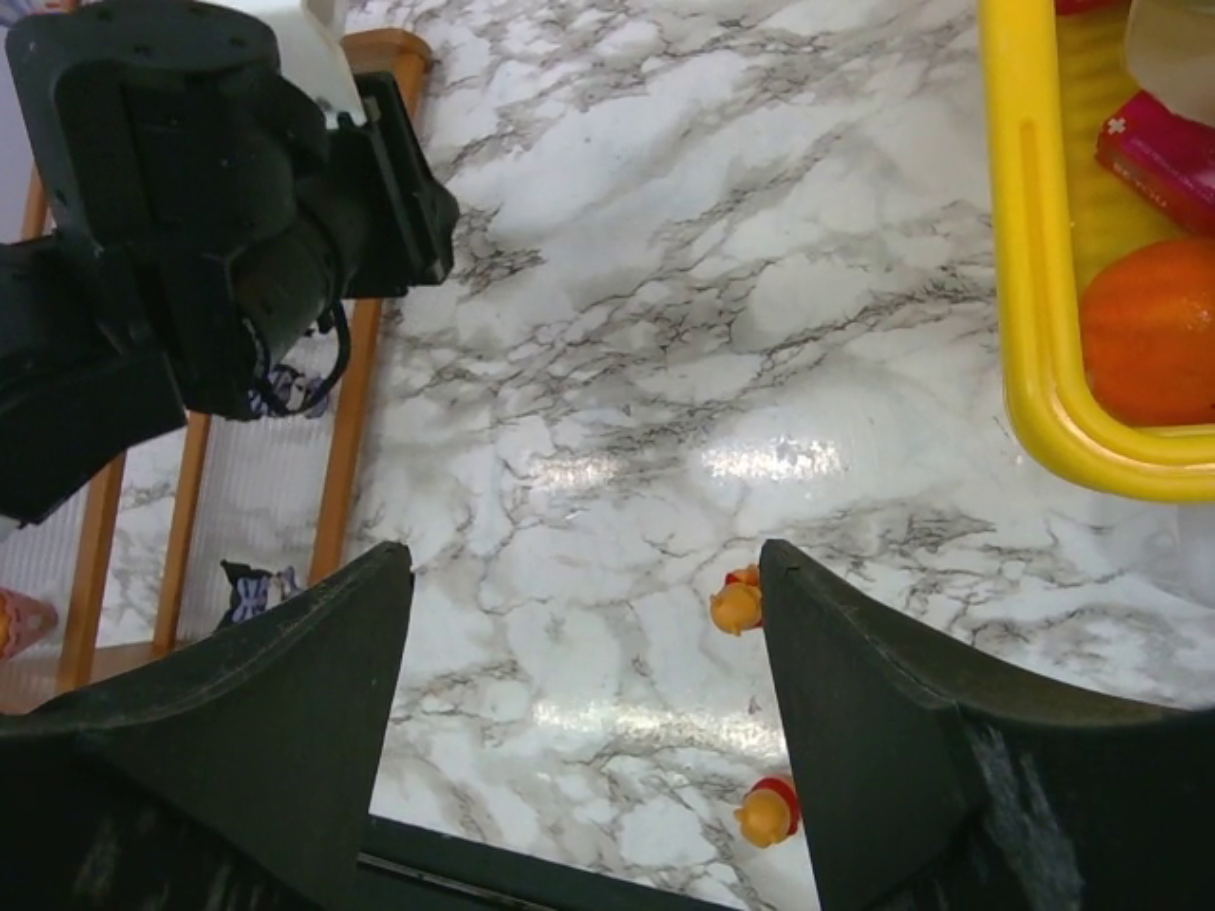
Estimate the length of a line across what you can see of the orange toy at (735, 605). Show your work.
Real size: about 3.3 cm
Edge pixels: (733, 571), (738, 634)
Size in pixels = sqrt((738 - 733)^2 + (634 - 571)^2) = 63 px
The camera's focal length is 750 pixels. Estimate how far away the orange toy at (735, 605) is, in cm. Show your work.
Distance from the camera = focal length * real size / size in pixels = 750 * 3.3 / 63 = 39.3 cm
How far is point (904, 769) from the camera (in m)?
0.074
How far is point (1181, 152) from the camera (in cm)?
30.2
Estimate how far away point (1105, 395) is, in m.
0.290
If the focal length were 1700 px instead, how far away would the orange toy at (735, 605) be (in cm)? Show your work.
Distance from the camera = focal length * real size / size in pixels = 1700 * 3.3 / 63 = 89.0 cm
